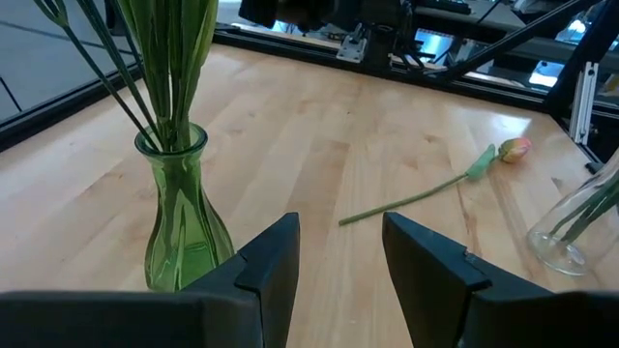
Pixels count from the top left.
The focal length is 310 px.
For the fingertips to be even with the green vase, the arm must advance eight centimetres.
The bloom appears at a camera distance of forty-four centimetres.
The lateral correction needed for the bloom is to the right.
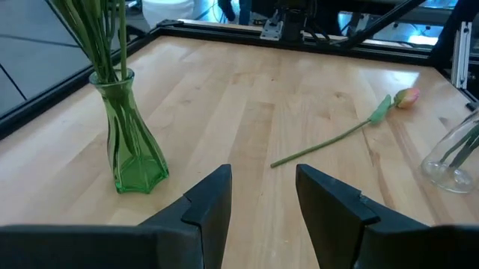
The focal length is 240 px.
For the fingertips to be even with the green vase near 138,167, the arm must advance thirteen centimetres.
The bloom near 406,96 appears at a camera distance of forty-three centimetres.
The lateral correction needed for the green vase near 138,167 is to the left.
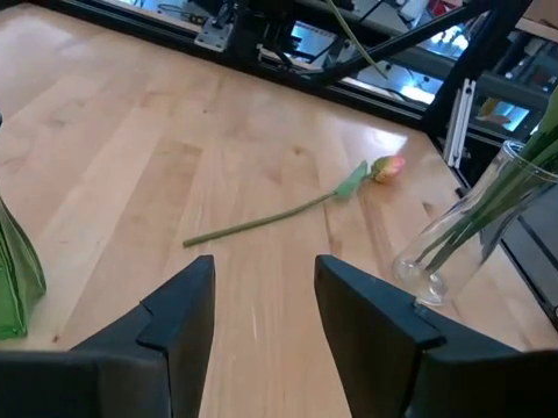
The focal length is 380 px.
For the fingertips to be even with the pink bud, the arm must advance thirty-seven centimetres.
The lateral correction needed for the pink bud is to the right.
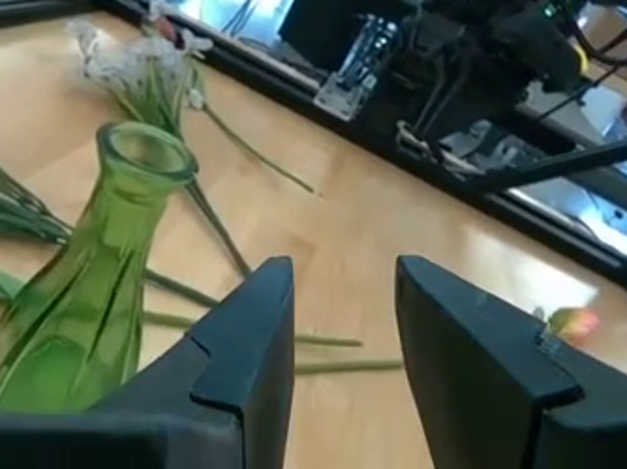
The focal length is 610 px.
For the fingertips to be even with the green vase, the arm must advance ten centimetres.
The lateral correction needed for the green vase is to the left.
